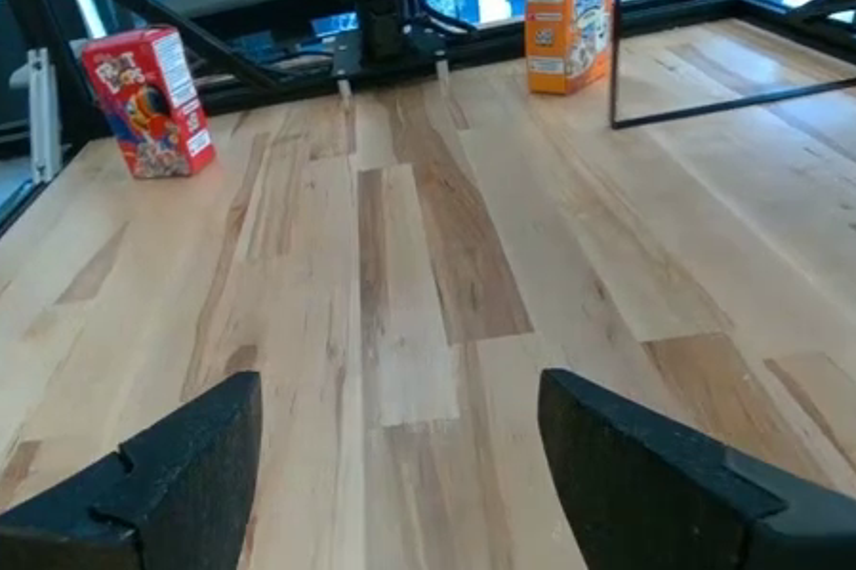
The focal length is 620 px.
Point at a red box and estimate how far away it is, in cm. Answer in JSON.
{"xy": [136, 65], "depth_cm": 52.1}
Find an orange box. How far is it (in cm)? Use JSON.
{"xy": [555, 77], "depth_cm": 55.5}
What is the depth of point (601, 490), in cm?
8.4
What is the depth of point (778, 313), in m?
0.287
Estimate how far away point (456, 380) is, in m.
0.293
